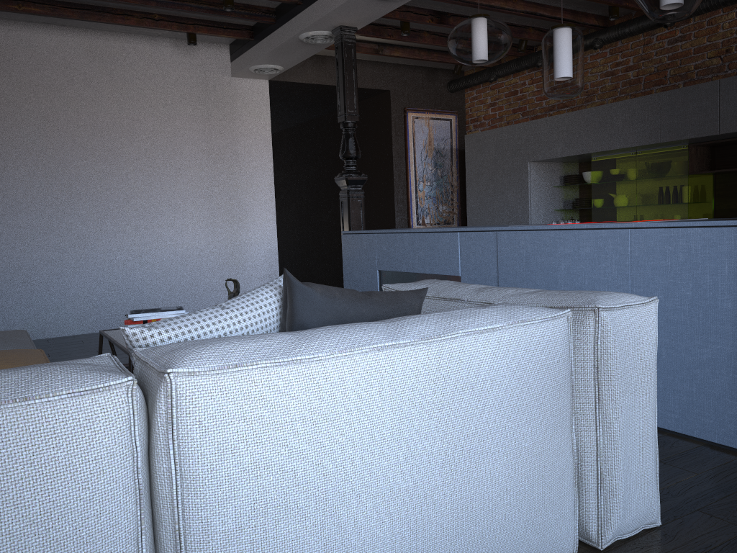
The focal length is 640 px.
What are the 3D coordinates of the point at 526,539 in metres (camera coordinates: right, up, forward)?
(0.37, -0.61, 1.51)

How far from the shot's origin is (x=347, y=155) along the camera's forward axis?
494 cm

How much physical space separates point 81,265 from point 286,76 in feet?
9.22

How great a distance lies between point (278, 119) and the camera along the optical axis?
29.8ft

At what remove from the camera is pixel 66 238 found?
5703 mm

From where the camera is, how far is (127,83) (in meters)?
5.90

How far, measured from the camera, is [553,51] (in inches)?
120

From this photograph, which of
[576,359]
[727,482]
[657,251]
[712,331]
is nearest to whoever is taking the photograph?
[576,359]

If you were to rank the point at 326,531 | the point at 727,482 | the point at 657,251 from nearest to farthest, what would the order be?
the point at 326,531 → the point at 727,482 → the point at 657,251

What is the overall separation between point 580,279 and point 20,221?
4786 millimetres

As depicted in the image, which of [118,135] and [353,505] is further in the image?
[118,135]

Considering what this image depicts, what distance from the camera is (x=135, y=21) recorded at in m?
5.29

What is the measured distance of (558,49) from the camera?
119 inches

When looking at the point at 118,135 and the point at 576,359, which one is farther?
the point at 118,135

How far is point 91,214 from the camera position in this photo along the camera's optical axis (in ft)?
19.0

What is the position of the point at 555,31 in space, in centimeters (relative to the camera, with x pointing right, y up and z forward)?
(89, 118, 303)

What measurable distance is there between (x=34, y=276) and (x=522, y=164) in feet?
15.1

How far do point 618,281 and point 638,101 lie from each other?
3.03m

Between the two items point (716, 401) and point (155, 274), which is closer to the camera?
point (716, 401)

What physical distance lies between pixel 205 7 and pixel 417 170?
3237 mm

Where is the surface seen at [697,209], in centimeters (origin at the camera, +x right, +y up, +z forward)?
(270, 59, 524)

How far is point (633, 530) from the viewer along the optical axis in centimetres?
175

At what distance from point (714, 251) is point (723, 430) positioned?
0.66 meters
